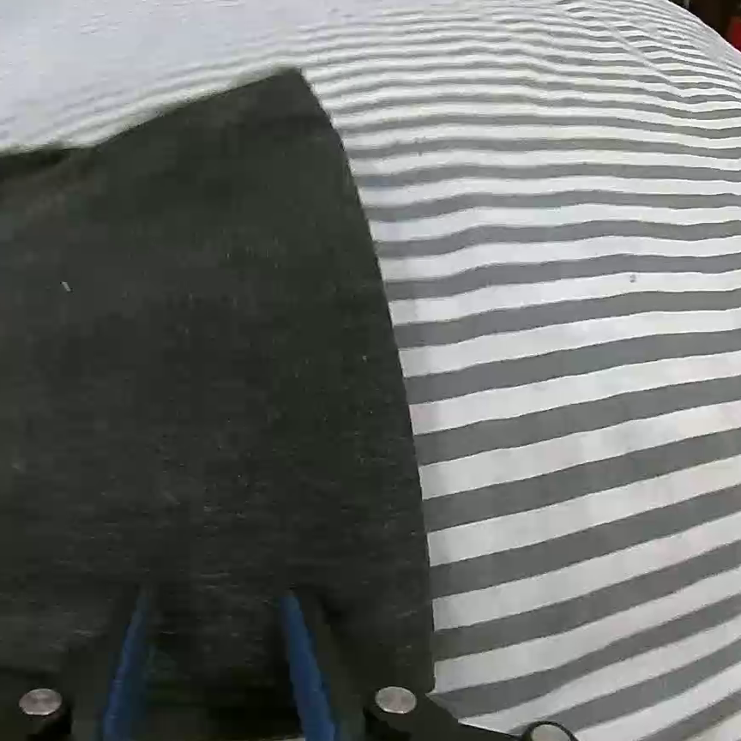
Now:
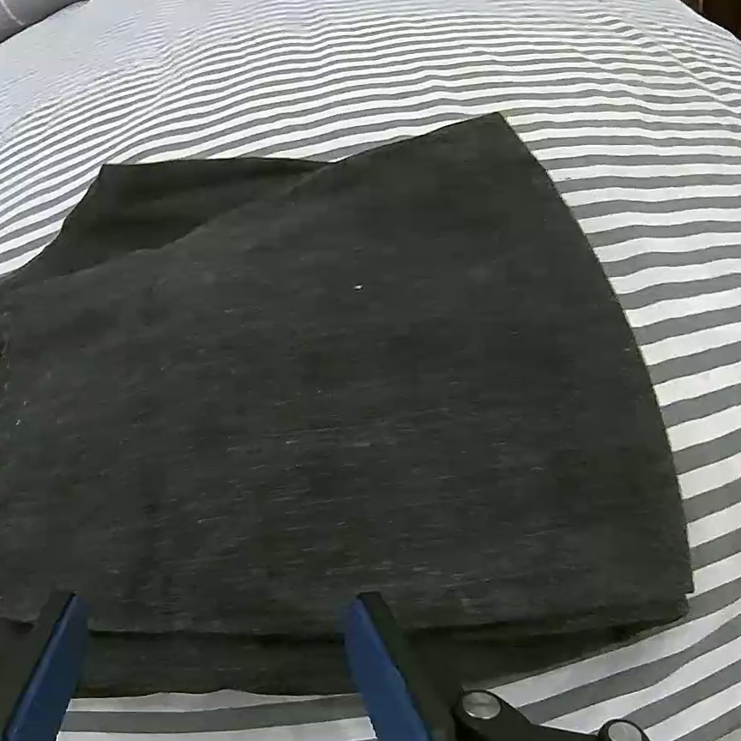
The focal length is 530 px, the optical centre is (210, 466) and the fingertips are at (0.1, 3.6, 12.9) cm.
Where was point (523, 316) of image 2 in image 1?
[226, 310]
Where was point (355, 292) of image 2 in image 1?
[60, 289]
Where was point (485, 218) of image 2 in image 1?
[224, 192]
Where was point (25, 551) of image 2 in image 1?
out of view
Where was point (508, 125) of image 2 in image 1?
[305, 82]
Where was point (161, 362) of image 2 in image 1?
out of view
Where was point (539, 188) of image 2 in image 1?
[318, 148]
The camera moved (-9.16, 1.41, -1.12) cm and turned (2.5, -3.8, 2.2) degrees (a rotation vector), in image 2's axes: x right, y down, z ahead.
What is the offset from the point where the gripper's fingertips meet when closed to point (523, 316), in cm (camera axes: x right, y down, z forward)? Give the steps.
Match in image 1: (226, 310)
Lens distortion: too large to triangulate
Depth by eye: about 15.0 cm
Right of the camera: about 10.5 cm
Down from the camera: about -5.1 cm
From the fingertips = (right, down, depth) - fingertips = (10.5, -5.1, 15.0) - (0.1, 3.6, 12.9) = (10.4, -8.7, 2.1) cm
Between the fingers? no
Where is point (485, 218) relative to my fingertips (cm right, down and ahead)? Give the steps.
Match in image 1: (224, 192)
Lens distortion: too large to triangulate
Depth by eye: about 16.7 cm
Right of the camera: about 10.6 cm
Down from the camera: about -9.6 cm
From the fingertips = (right, down, depth) - fingertips = (10.6, -9.6, 16.7) - (0.1, 3.6, 12.9) = (10.5, -13.2, 3.8) cm
Between the fingers? no
